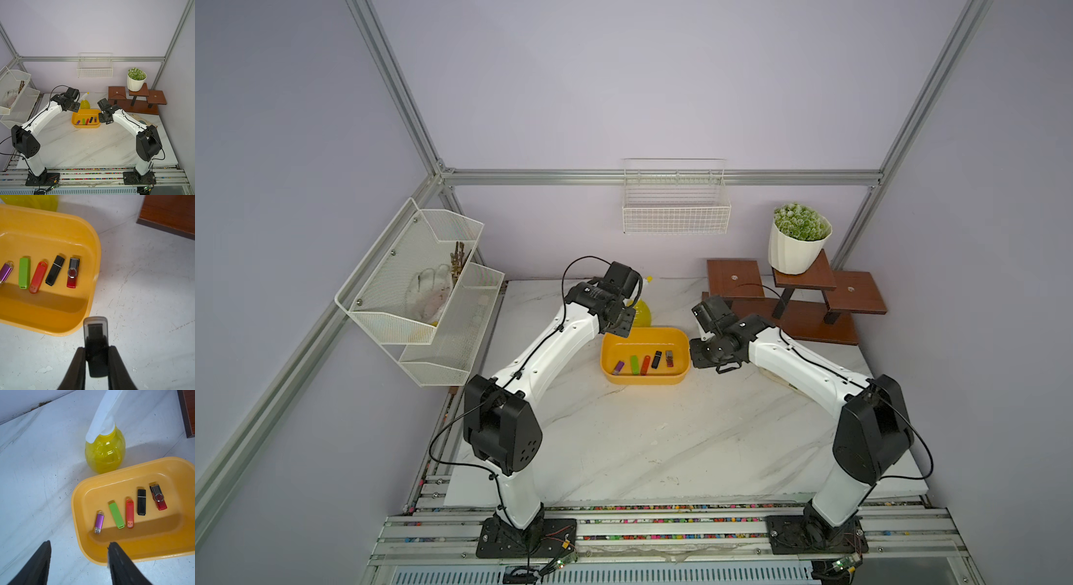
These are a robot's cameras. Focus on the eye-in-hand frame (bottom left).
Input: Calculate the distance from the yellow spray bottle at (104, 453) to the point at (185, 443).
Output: 8.4 inches.
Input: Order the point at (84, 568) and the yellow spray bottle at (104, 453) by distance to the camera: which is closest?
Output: The yellow spray bottle at (104, 453).
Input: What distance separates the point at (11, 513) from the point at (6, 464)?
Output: 5.8 inches.
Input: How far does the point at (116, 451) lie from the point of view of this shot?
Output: 8.2 inches.
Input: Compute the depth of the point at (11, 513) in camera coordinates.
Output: 11.9 inches.
